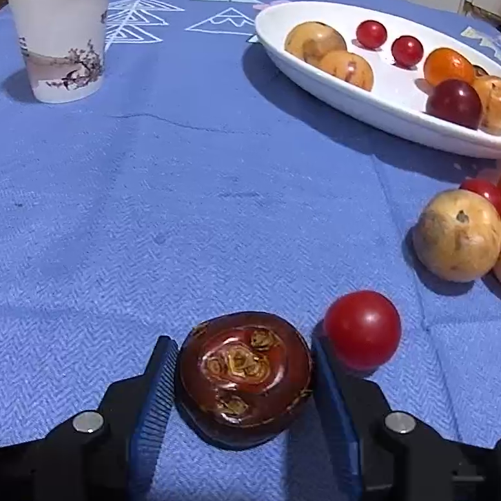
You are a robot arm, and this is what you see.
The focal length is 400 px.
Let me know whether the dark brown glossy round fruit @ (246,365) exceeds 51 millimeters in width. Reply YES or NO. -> NO
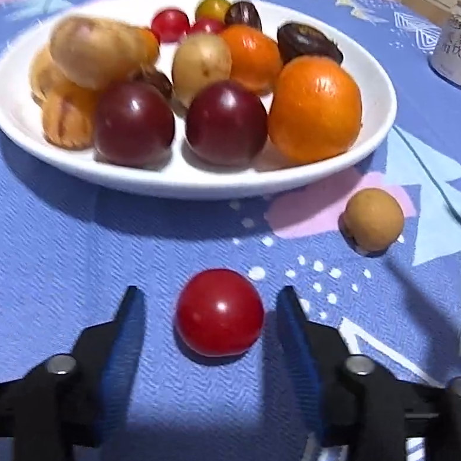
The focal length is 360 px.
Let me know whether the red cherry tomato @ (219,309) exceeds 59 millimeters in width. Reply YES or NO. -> NO
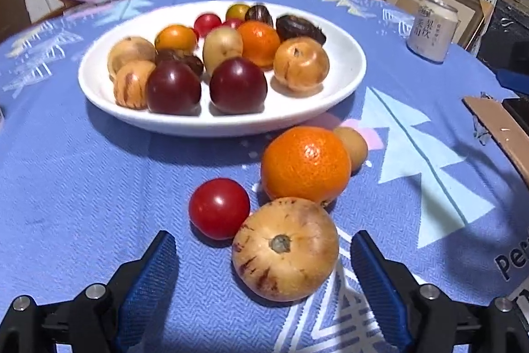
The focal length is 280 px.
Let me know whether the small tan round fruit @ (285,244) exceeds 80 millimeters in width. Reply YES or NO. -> NO
